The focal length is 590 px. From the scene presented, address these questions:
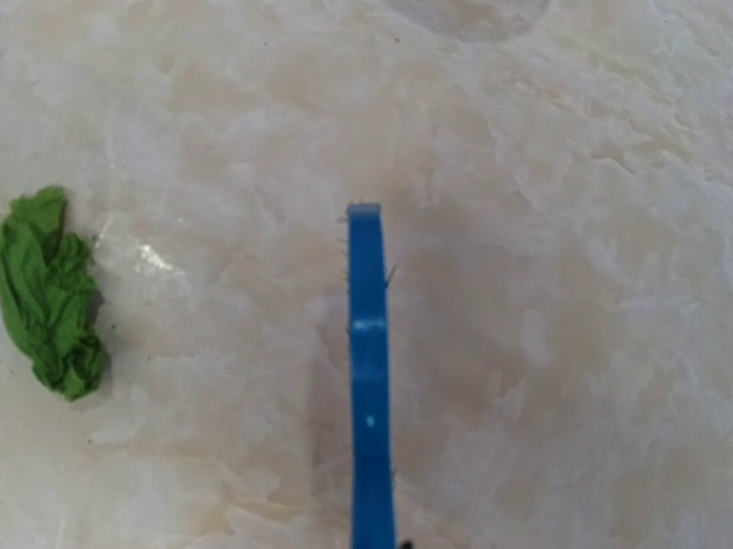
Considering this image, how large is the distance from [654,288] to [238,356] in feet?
0.66

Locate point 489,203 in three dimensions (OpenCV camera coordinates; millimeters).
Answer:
(55, -31, 259)

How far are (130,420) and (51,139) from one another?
11.2cm

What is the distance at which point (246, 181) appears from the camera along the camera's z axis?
0.23 meters

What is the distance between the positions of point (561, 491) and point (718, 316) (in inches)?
5.23

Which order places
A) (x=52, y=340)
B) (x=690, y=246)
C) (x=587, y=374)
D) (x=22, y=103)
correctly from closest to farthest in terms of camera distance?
(x=52, y=340), (x=22, y=103), (x=587, y=374), (x=690, y=246)

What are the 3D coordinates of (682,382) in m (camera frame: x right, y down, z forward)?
(0.156, 0.053, 0.270)

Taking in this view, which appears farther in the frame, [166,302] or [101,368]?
[166,302]

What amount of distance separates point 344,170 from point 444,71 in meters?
0.07

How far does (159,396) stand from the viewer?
205mm

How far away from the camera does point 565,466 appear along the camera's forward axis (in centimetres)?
24.3

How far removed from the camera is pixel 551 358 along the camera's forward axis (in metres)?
0.25

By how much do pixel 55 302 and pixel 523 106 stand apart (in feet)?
0.73

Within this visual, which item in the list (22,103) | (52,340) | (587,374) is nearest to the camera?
(52,340)

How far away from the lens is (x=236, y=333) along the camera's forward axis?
21.7cm

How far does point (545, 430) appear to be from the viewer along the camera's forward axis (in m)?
0.24

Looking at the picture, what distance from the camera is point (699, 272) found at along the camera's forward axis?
0.945 feet

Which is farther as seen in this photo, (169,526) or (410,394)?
(410,394)

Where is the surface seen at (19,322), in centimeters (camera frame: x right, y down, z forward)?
(-11.9, 1.6, 18.6)

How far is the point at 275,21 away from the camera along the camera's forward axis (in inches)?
9.82

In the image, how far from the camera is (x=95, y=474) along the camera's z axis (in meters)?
0.19

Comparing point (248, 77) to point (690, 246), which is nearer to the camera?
point (248, 77)
